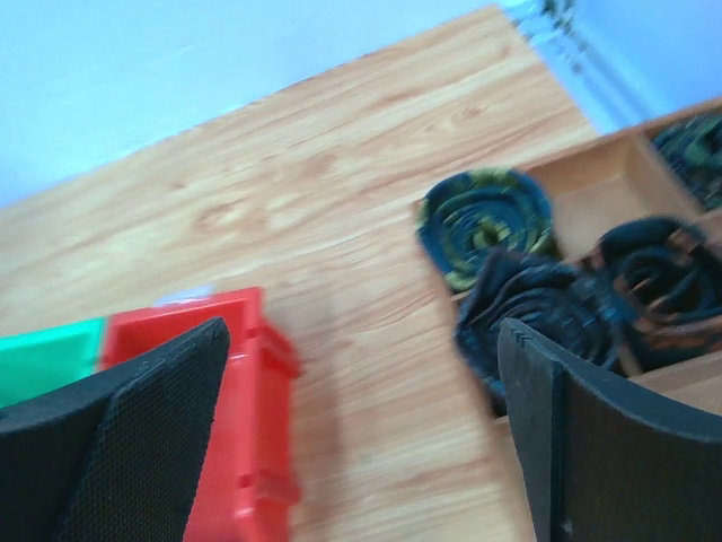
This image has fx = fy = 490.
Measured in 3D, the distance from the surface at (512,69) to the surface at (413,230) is 20.8cm.
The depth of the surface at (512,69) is 47.5cm.
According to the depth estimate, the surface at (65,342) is 36.4cm from the camera.
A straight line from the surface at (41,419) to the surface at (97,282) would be 46.7cm long.
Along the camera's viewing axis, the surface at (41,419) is 7.5cm out.
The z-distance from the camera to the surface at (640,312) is 25.9cm.
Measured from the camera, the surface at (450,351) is 35.0cm away.
